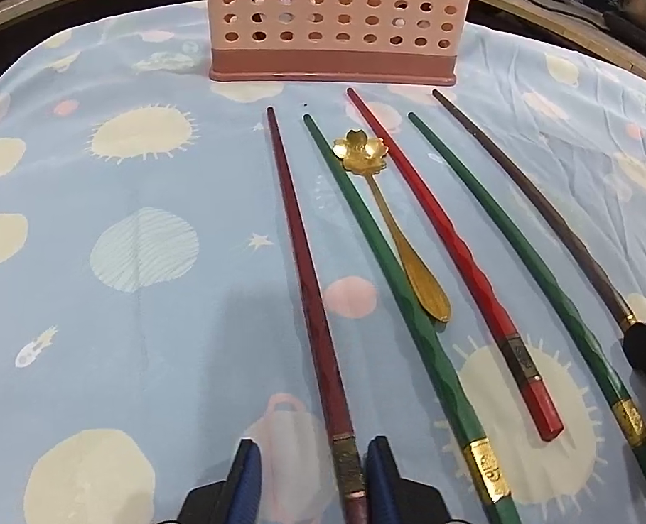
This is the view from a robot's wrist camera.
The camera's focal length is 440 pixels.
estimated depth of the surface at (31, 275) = 0.160 metres.
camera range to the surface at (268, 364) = 0.141 metres.
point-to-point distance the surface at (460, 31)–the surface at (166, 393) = 0.310 metres.
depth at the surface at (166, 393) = 0.131 metres.
